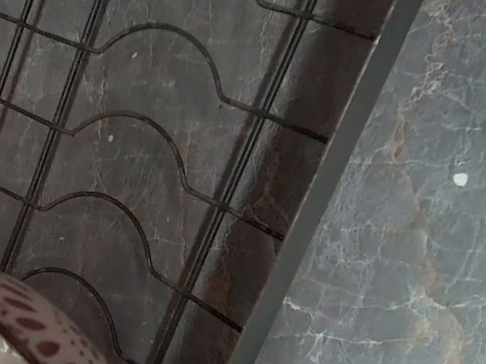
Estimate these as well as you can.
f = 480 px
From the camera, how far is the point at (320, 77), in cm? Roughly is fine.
The depth is 21 centimetres.
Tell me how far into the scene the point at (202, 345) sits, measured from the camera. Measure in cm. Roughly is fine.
Its depth is about 21 centimetres.
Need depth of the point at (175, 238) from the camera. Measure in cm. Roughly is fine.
Close to 22 centimetres.
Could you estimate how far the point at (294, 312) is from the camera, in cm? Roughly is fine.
20 centimetres or so.
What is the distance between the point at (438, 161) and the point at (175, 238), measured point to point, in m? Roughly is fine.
Around 0.11 metres, point to point.
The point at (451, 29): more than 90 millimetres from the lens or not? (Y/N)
Y
